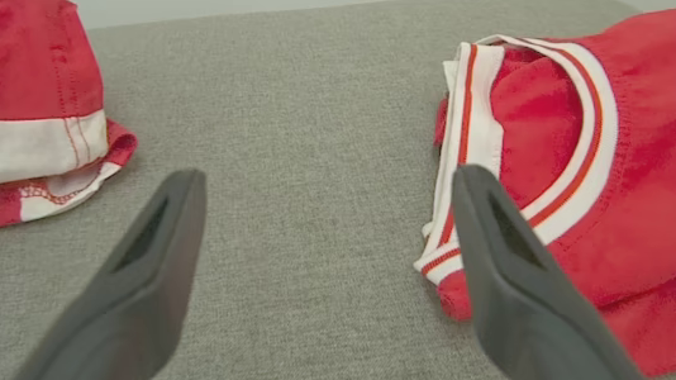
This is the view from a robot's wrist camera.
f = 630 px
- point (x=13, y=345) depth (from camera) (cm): 22.0
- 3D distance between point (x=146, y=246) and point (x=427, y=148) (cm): 22.2
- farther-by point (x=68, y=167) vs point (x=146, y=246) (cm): 17.6
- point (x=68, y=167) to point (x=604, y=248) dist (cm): 21.8
